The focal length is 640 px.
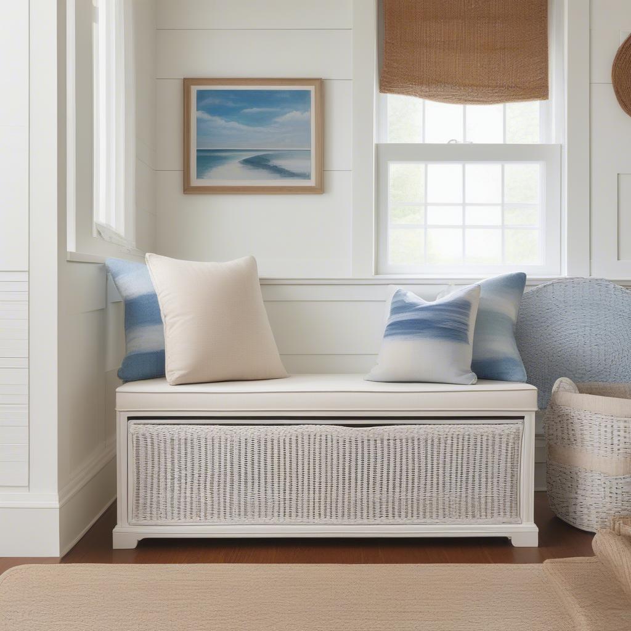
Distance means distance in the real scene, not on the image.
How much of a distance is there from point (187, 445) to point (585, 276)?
1.96 meters

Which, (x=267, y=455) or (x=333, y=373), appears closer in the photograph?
(x=267, y=455)

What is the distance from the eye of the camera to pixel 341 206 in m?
3.01

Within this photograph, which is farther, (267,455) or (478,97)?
(478,97)

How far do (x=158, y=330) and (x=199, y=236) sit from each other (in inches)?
32.5

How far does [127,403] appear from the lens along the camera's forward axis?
2100mm

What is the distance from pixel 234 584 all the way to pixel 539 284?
183 centimetres

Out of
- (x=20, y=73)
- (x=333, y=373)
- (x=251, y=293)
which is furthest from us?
(x=333, y=373)

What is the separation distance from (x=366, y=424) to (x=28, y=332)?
1.13 metres

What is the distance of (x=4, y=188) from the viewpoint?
6.57ft

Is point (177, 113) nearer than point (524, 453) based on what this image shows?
No

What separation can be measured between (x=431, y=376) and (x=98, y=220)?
4.62ft

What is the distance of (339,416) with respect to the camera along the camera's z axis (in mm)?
2164

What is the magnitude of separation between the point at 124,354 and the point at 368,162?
4.55 feet

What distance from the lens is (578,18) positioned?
115 inches

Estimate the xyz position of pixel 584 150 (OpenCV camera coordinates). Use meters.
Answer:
(1.23, -0.76, 2.95)

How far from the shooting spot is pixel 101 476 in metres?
2.44

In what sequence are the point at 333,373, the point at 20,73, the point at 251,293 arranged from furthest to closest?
the point at 333,373
the point at 251,293
the point at 20,73

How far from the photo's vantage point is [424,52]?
9.78 ft

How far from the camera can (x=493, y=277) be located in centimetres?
251

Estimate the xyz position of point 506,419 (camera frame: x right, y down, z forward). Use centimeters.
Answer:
(65, 35, 217)

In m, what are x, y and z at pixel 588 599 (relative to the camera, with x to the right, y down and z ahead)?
(0.72, 0.75, 1.69)

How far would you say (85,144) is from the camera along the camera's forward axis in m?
2.24
